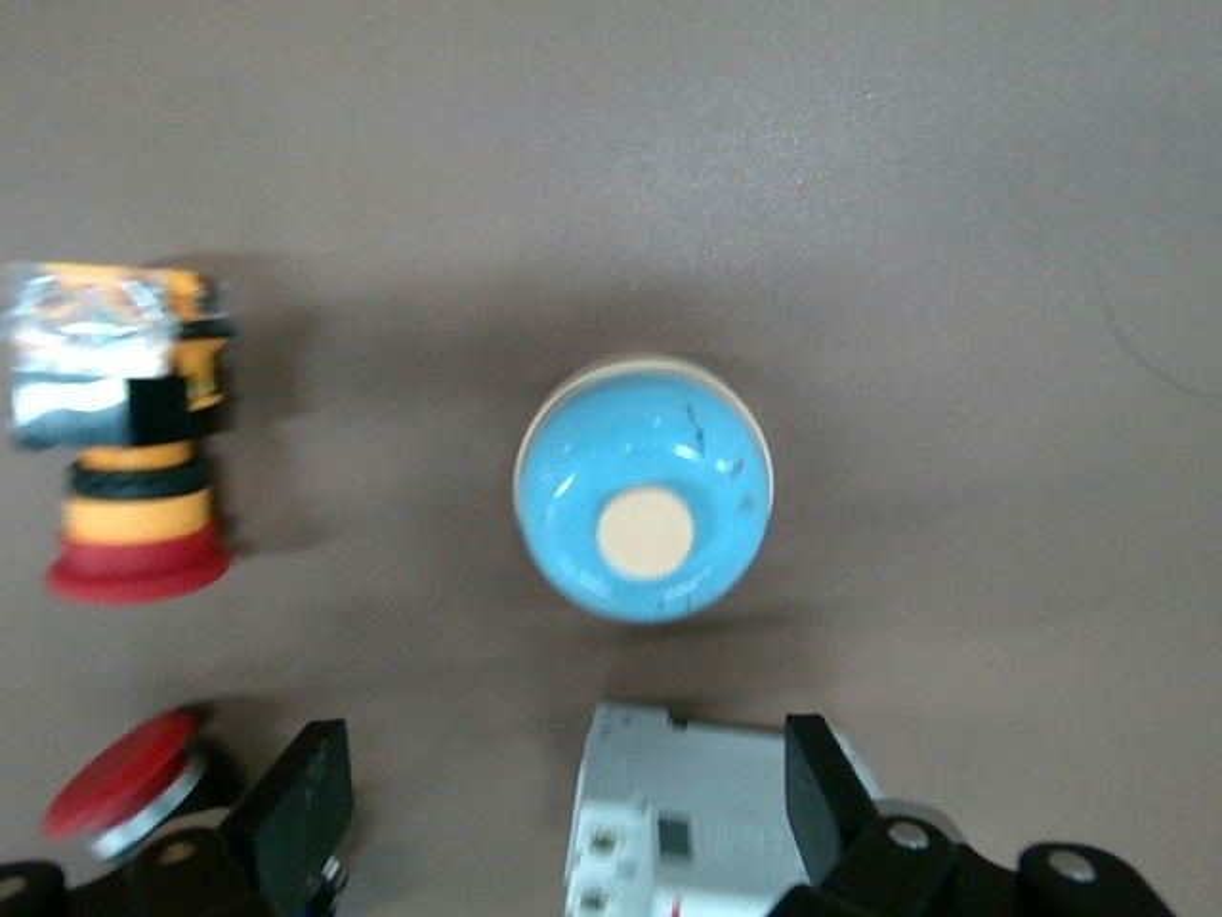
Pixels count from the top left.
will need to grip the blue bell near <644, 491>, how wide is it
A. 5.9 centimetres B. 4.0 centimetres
A.
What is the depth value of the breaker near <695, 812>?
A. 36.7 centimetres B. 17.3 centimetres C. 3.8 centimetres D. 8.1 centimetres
B.
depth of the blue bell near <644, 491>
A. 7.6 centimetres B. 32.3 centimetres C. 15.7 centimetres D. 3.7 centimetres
C.
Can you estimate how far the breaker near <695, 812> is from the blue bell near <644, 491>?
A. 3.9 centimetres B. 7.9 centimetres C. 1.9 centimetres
B.
